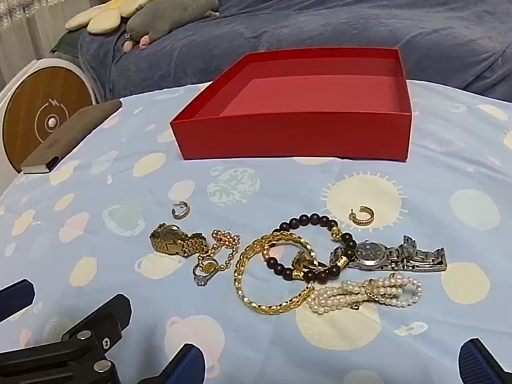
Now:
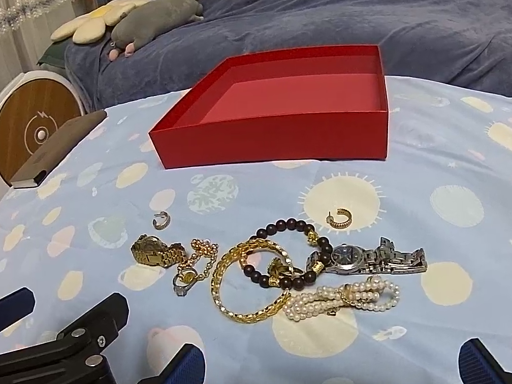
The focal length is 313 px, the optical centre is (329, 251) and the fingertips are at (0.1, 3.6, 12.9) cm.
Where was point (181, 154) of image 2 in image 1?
[201, 146]
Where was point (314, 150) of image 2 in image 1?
[336, 148]
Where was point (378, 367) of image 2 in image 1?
[400, 361]
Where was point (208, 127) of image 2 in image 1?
[228, 120]
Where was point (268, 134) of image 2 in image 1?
[290, 130]
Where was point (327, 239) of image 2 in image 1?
[351, 235]
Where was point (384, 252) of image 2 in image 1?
[407, 250]
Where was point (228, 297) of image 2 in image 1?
[251, 288]
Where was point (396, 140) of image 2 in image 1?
[416, 143]
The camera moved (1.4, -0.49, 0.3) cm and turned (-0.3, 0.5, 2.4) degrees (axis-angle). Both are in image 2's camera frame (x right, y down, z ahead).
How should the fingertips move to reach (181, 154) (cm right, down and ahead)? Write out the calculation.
In image 1: (201, 146)
Lens distortion: too large to triangulate
Depth by eye ≈ 28.8 cm
Right of the camera ≈ -15.3 cm
Down from the camera ≈ -10.0 cm
From the fingertips = (right, down, depth) − fingertips = (-15.3, -10.0, 28.8) − (0.1, 3.6, 12.9) = (-15.4, -13.6, 15.9) cm
Between the fingers? no
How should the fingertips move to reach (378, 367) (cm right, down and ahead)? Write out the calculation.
In image 1: (400, 361)
Lens distortion: too large to triangulate
Depth by eye ≈ 16.3 cm
Right of the camera ≈ 2.7 cm
Down from the camera ≈ 6.4 cm
From the fingertips = (right, down, depth) − fingertips = (2.7, 6.4, 16.3) − (0.1, 3.6, 12.9) = (2.6, 2.8, 3.4) cm
Between the fingers? no
